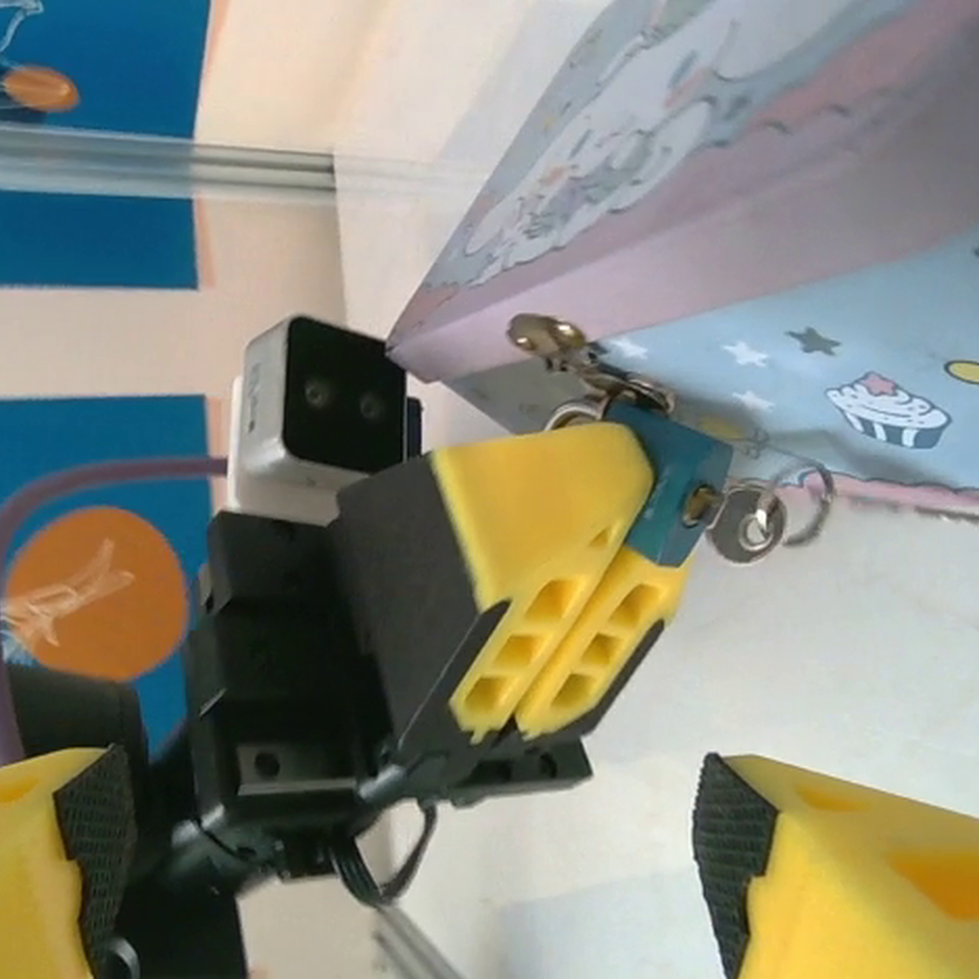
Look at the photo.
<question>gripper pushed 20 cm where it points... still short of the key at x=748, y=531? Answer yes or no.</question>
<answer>No.</answer>
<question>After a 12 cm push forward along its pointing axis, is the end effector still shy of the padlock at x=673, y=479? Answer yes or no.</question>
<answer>No.</answer>
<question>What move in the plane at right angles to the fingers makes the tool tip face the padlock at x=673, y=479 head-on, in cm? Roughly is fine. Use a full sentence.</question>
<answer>Lining the jaws up with the padlock at x=673, y=479 requires a translation of 5 cm to the right and 1 cm up.</answer>
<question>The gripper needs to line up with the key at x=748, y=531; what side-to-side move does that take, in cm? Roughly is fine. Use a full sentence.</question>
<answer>For the fingers to line up with the key at x=748, y=531, the hand should shift 7 cm to the right.</answer>
